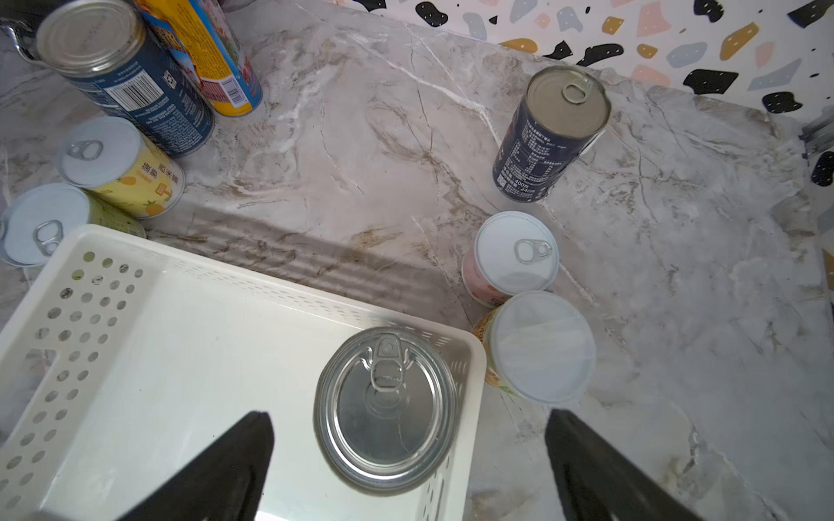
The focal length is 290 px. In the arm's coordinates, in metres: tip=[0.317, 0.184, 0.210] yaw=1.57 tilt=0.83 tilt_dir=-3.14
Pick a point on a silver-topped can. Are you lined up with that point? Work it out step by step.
Silver-topped can: pixel (386, 397)
Going straight down, the gripper lands at: (412, 405)
Error right in the image ≈ -0.015 m
Error up in the image ≈ 0.004 m
Image right, in the arm's axes = (cos(yaw), sin(yaw)) = (cos(1.57), sin(1.57)) = (0.001, 1.000)
Image up, in the arm's axes = (-sin(yaw), cos(yaw)) = (-1.000, 0.001)
Move = error right · image right + error up · image up = -0.015 · (0.001, 1.000) + 0.004 · (-1.000, 0.001) = (-0.004, -0.015) m
Goal = tip + move = (0.317, 0.184) + (-0.004, -0.015) = (0.313, 0.169) m
Distance to move = √((-0.004)² + (-0.015)²) = 0.016 m
Lined up (within 0.02 m)? 0.016 < 0.02, so yes
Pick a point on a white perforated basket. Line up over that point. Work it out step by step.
White perforated basket: pixel (152, 341)
Going straight down, the gripper lands at: (412, 405)
Error right in the image ≈ -0.251 m
Error up in the image ≈ 0.043 m
Image right, in the arm's axes = (cos(yaw), sin(yaw)) = (cos(1.57), sin(1.57)) = (0.001, 1.000)
Image up, in the arm's axes = (-sin(yaw), cos(yaw)) = (-1.000, 0.001)
Move = error right · image right + error up · image up = -0.251 · (0.001, 1.000) + 0.043 · (-1.000, 0.001) = (-0.043, -0.251) m
Goal = tip + move = (0.317, 0.184) + (-0.043, -0.251) = (0.274, -0.067) m
Distance to move = √((-0.043)² + (-0.251)²) = 0.255 m
Lined up before moving (within 0.02 m)? 0.255 ≥ 0.02, so no
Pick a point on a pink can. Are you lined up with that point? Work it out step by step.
Pink can: pixel (511, 263)
Going straight down, the gripper lands at: (412, 405)
Error right in the image ≈ 0.086 m
Error up in the image ≈ 0.103 m
Image right, in the arm's axes = (cos(yaw), sin(yaw)) = (cos(1.57), sin(1.57)) = (0.001, 1.000)
Image up, in the arm's axes = (-sin(yaw), cos(yaw)) = (-1.000, 0.001)
Move = error right · image right + error up · image up = 0.086 · (0.001, 1.000) + 0.103 · (-1.000, 0.001) = (-0.103, 0.086) m
Goal = tip + move = (0.317, 0.184) + (-0.103, 0.086) = (0.214, 0.270) m
Distance to move = √((-0.103)² + 0.086²) = 0.134 m
Lined up (within 0.02 m)? 0.134 ≥ 0.02, so no
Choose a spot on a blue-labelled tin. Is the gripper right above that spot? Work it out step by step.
Blue-labelled tin: pixel (560, 118)
Going straight down, the gripper lands at: (412, 405)
Error right in the image ≈ 0.125 m
Error up in the image ≈ 0.209 m
Image right, in the arm's axes = (cos(yaw), sin(yaw)) = (cos(1.57), sin(1.57)) = (0.001, 1.000)
Image up, in the arm's axes = (-sin(yaw), cos(yaw)) = (-1.000, 0.001)
Move = error right · image right + error up · image up = 0.125 · (0.001, 1.000) + 0.209 · (-1.000, 0.001) = (-0.209, 0.125) m
Goal = tip + move = (0.317, 0.184) + (-0.209, 0.125) = (0.108, 0.309) m
Distance to move = √((-0.209)² + 0.125²) = 0.244 m
Lined up (within 0.02 m)? 0.244 ≥ 0.02, so no
